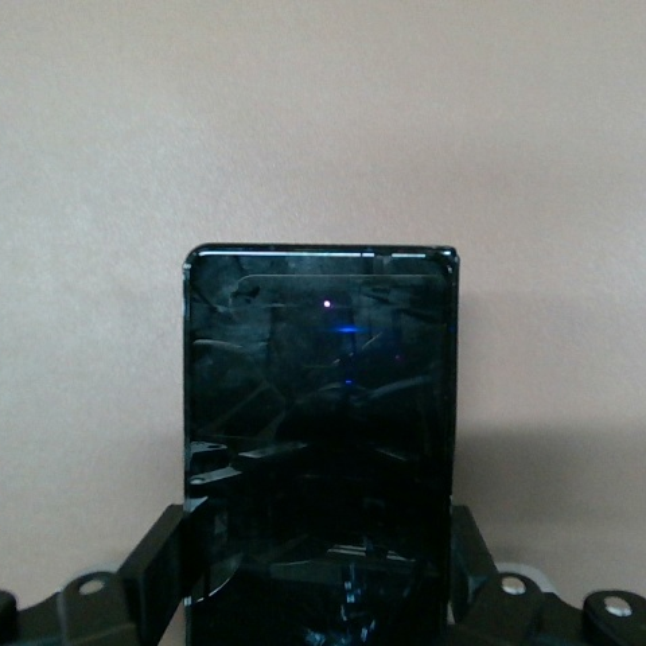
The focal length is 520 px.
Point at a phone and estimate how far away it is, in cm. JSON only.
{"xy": [320, 349], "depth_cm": 12.9}
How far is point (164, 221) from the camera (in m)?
0.175
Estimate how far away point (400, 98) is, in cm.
18.5
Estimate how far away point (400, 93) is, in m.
0.186
